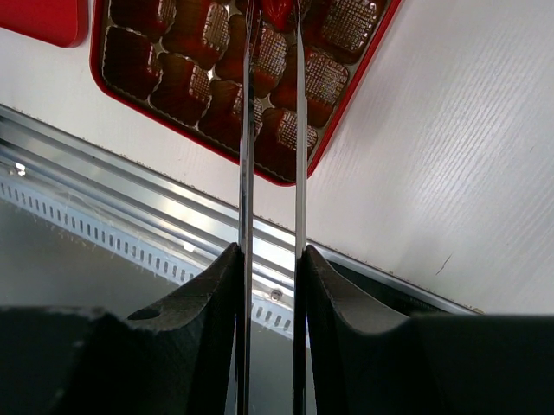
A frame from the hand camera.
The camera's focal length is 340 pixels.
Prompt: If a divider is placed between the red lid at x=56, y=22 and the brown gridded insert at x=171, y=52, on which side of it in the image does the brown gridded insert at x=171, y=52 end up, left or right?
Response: right

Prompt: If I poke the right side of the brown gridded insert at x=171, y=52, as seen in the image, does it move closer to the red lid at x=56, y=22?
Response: yes

